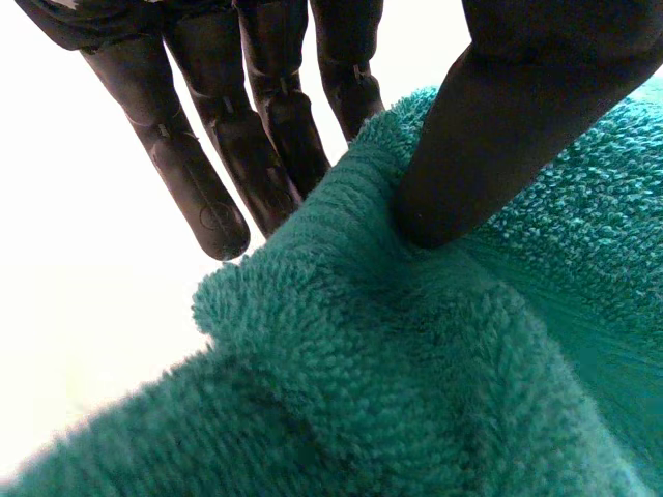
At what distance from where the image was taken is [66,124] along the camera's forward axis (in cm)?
61.4

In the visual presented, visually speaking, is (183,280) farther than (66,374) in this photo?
Yes

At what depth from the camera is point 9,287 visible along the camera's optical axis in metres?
0.509

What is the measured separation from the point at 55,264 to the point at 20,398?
17.1 centimetres

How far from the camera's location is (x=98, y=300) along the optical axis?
0.560m

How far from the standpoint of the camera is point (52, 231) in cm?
55.6

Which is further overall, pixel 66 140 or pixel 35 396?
pixel 66 140

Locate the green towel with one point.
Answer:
(414, 362)

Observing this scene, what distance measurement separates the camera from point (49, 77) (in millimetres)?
619

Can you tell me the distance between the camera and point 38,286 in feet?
1.727

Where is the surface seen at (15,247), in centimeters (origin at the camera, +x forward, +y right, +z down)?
(52.7, -41.5, -0.5)

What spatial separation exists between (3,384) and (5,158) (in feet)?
0.980

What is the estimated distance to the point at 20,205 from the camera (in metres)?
0.543

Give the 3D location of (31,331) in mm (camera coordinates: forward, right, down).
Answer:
(506, -378, 101)

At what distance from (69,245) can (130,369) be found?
192 millimetres

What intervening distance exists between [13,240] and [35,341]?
13.7cm

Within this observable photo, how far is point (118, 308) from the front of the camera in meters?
0.570
